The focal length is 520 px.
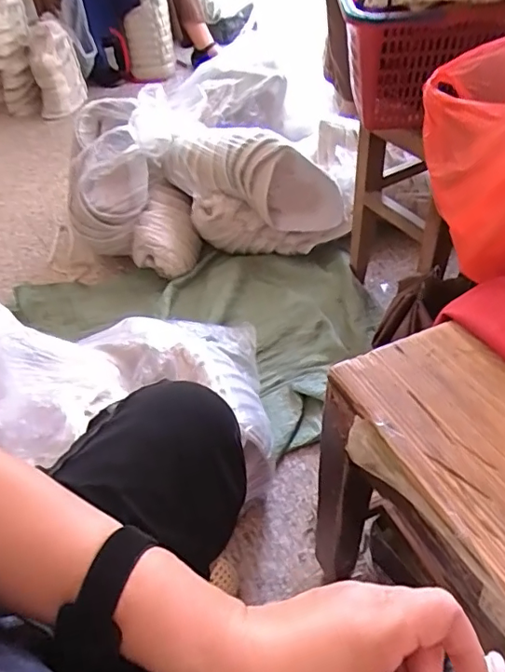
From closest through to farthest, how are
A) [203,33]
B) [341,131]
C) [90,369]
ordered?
[90,369], [341,131], [203,33]

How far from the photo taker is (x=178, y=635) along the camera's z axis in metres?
0.257

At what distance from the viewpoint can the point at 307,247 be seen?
3.899 ft

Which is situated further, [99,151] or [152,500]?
[99,151]

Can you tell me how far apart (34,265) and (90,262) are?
15.0cm

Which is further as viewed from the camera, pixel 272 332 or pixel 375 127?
pixel 272 332

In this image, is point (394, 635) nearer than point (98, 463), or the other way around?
point (394, 635)

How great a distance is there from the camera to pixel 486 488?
36.2 centimetres

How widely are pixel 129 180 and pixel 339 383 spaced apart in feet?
2.856

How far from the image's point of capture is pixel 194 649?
10.03 inches

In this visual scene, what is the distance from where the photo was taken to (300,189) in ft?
3.815

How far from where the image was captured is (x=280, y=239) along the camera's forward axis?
47.25 inches

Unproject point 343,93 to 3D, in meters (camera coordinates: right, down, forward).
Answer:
(0.283, -0.757, 1.634)

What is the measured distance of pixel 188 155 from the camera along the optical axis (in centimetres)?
118.0

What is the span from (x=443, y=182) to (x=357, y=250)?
0.618m

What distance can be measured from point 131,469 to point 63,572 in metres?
0.154

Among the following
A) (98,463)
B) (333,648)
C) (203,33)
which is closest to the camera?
(333,648)

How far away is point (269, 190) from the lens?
3.812 feet

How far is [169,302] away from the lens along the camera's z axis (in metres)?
1.131

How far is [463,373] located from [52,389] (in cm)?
53.8

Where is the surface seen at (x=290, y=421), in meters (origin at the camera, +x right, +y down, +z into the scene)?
(0.067, 0.152, 0.932)

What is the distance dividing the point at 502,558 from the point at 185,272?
964mm

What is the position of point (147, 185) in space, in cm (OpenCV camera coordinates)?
(-23.8, -34.2, 119.0)
